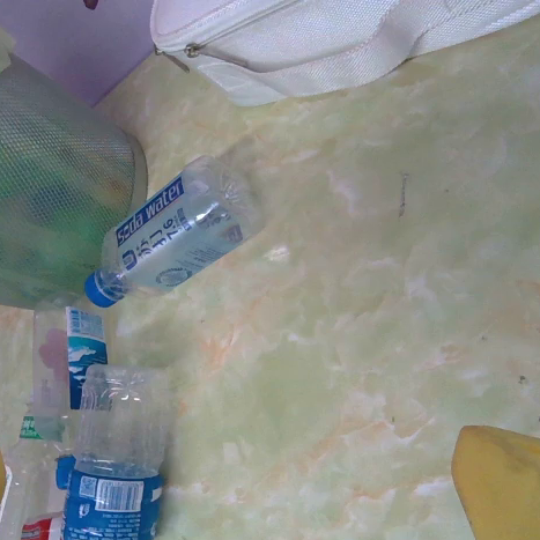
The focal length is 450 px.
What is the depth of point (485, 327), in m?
0.217
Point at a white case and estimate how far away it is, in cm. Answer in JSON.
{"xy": [267, 51], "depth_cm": 28.5}
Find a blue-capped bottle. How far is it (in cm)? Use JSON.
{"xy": [204, 214], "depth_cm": 29.7}
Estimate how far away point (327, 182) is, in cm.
30.0
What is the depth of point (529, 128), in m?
0.226
